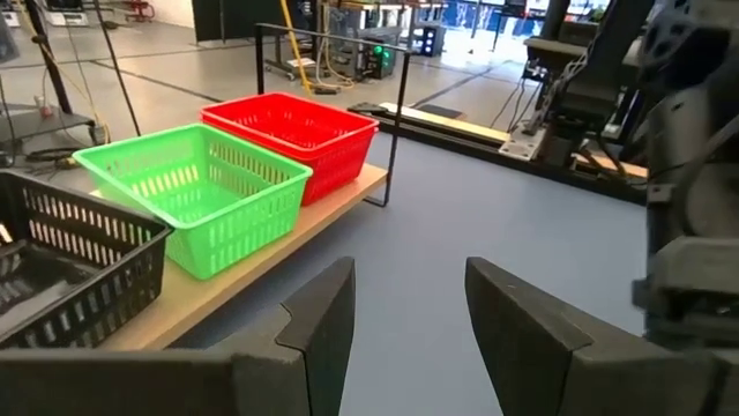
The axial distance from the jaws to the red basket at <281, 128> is 35.7 cm.
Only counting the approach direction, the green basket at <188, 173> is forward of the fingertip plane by 26.3 cm.
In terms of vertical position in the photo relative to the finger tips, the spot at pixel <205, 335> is further down.
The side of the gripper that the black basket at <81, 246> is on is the left.
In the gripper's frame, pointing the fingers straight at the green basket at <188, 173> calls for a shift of 19.3 cm left and 3.6 cm down.
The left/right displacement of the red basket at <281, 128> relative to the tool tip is 12.1 cm left.
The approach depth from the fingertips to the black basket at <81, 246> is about 14.1 cm.
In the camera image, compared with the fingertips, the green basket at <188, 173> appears higher.
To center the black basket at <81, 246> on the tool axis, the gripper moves 21.8 cm left and 5.8 cm down.
